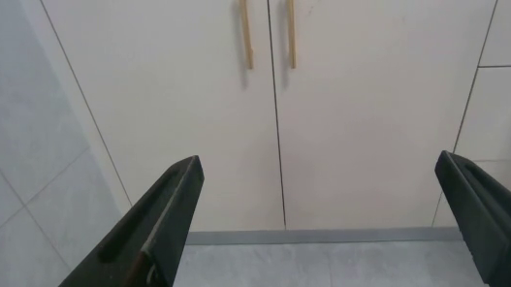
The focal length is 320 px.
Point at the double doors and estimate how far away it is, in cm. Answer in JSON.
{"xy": [270, 98], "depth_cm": 67.2}
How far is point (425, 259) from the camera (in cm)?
94.8
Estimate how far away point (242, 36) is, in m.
0.595
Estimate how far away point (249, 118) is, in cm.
70.0
